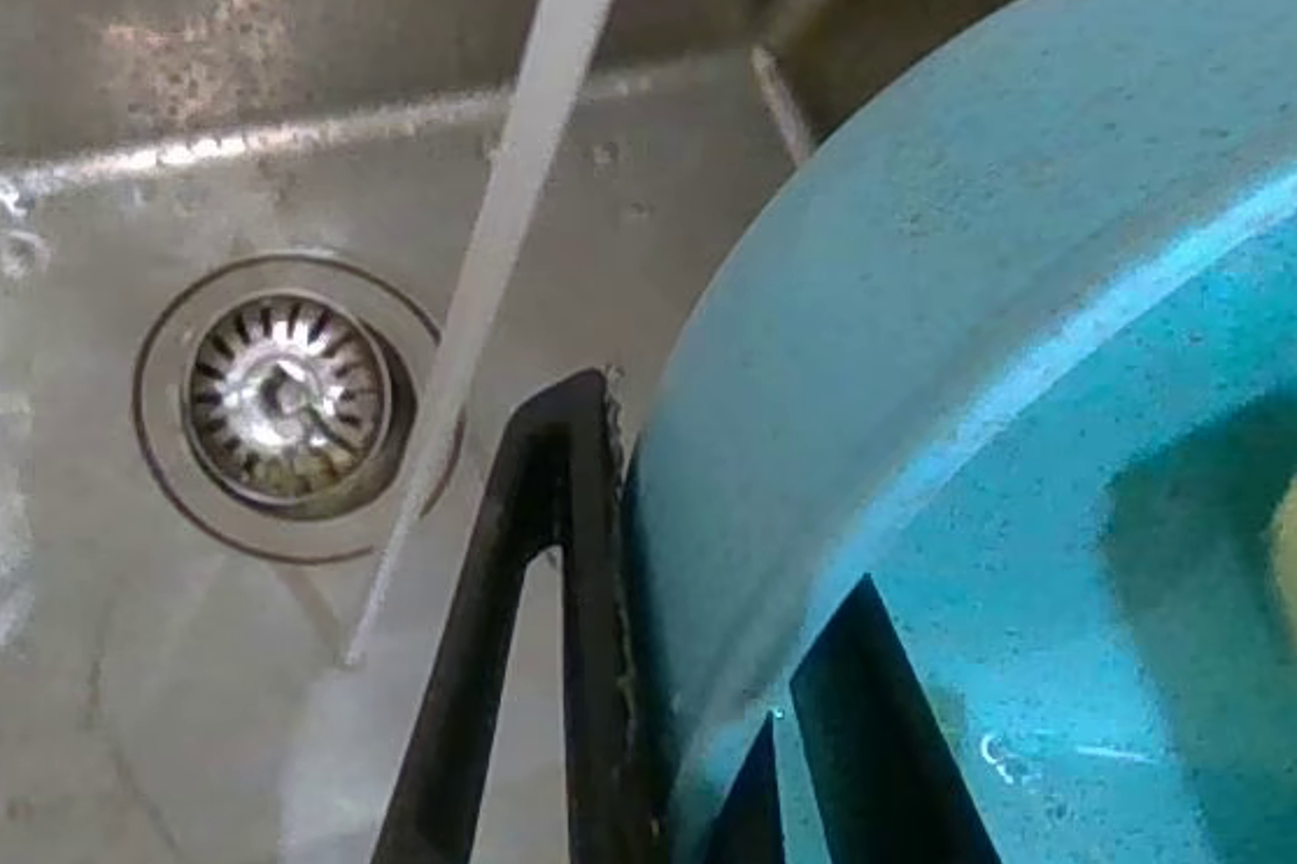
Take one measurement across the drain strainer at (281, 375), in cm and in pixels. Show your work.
Actual size ≈ 11.1 cm
Edge pixels: (238, 547), (312, 256)
Size in pixels = √((312 - 238)² + (547 - 256)²) = 300 px
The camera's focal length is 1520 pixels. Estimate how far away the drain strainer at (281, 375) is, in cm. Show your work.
Depth = focal length × actual size / size in pixels = 1520 × 11.1 / 300 = 56.2 cm
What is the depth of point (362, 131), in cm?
56.6
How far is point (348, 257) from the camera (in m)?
0.55
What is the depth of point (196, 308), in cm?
53.4
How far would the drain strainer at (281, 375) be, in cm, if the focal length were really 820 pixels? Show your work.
Depth = focal length × actual size / size in pixels = 820 × 11.1 / 300 = 30.3 cm
